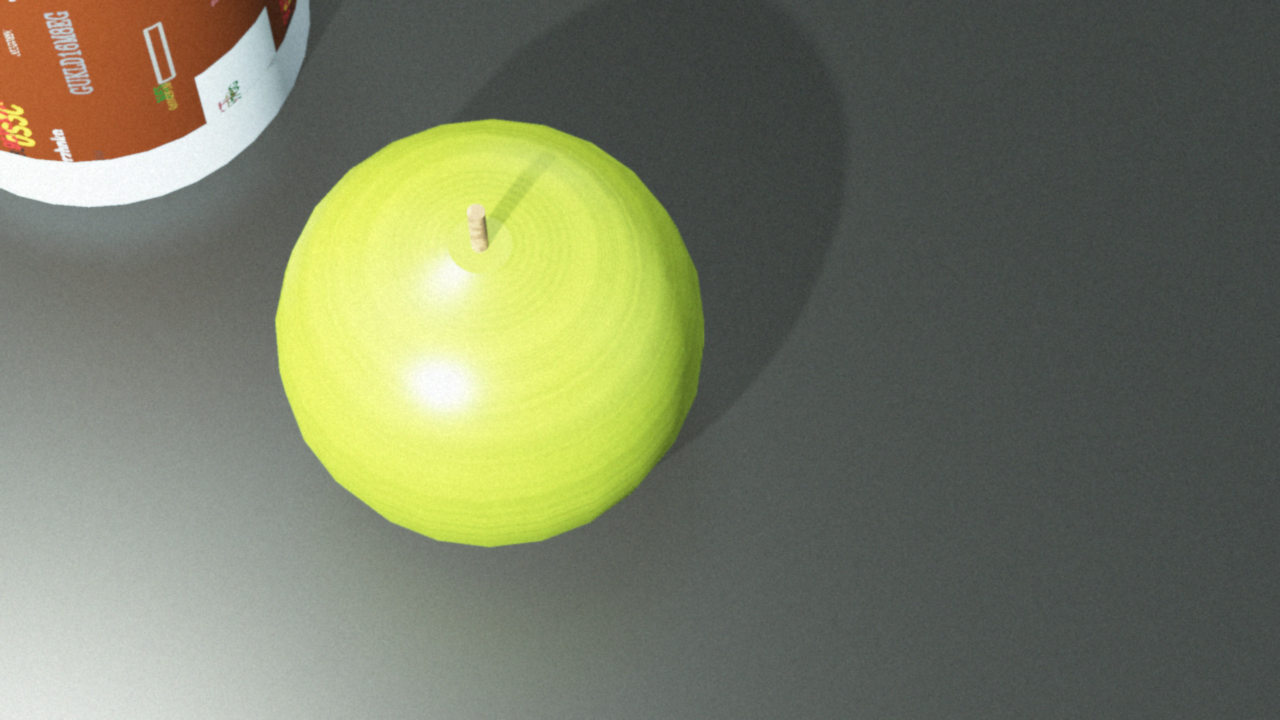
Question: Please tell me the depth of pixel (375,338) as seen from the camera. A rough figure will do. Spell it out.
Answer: forty-seven centimetres

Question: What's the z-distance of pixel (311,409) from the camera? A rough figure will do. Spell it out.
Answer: forty-eight centimetres

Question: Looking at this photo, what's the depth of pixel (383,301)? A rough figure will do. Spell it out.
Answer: forty-seven centimetres

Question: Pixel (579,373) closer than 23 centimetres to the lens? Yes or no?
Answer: no

